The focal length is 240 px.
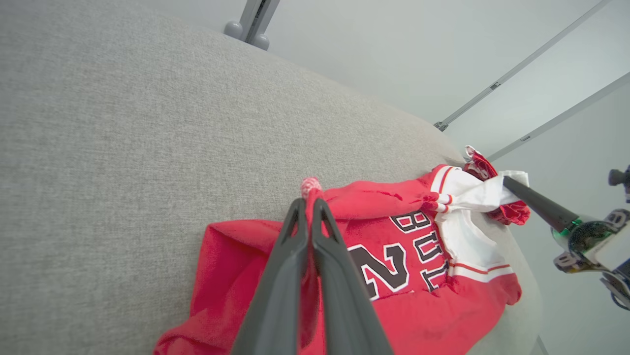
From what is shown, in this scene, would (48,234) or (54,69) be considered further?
(54,69)

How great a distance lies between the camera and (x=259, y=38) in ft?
2.014

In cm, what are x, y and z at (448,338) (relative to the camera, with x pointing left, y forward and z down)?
(-11.6, 20.5, 13.2)

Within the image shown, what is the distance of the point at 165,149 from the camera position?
0.519 ft

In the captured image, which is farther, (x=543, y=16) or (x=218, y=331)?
(x=543, y=16)

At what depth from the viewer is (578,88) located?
90.1 cm

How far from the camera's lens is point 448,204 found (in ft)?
0.946

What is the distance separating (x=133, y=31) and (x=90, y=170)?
0.154m

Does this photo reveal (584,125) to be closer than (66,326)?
No

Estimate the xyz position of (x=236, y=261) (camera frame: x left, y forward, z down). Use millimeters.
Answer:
(46, 139, 43)

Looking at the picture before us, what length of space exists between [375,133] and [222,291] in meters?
0.299

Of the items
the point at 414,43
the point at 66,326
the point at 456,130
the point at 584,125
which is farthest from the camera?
the point at 456,130

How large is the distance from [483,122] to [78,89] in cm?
147.9

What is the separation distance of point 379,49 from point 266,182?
2.428 feet

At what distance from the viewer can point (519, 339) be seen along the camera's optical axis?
0.312 m

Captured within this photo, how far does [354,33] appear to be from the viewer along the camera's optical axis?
67.4 cm

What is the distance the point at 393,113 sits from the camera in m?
0.483

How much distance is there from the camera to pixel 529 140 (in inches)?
41.86

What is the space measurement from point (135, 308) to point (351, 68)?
2.720 ft

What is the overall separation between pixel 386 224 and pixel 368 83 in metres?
0.749

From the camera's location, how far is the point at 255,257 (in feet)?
0.464

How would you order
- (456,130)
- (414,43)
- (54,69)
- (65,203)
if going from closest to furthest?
1. (65,203)
2. (54,69)
3. (414,43)
4. (456,130)

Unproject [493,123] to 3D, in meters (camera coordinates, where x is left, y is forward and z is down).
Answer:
(-0.877, 1.162, -0.317)
